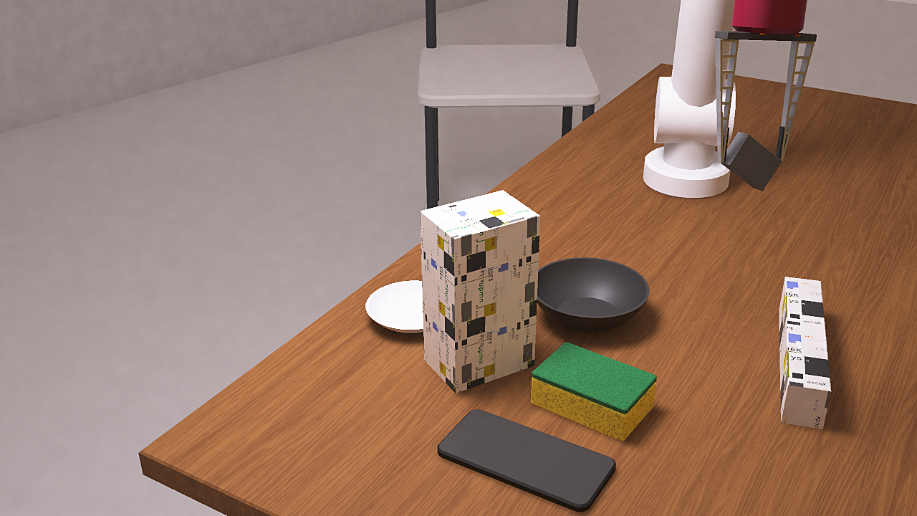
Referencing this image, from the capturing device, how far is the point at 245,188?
115.43 inches

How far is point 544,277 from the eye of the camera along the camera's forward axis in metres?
1.089

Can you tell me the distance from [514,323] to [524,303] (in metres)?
0.022

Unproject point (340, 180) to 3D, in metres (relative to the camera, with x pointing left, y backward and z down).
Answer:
(0.363, -2.978, -0.240)

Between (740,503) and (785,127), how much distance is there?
1.057 feet

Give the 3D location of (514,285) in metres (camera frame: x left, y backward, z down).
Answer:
(-0.054, -0.928, 0.026)

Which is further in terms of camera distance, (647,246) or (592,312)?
(647,246)

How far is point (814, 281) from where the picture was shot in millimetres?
1048

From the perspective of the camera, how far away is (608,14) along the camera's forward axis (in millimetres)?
4649

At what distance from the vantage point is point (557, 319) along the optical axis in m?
1.024

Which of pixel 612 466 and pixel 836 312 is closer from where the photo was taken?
pixel 612 466

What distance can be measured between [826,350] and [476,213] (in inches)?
14.32

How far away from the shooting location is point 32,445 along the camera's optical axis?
6.195 feet

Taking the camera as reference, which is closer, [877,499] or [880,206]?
[877,499]

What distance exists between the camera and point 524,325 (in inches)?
37.69

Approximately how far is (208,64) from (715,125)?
115.99 inches

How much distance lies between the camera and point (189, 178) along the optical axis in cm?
299.5
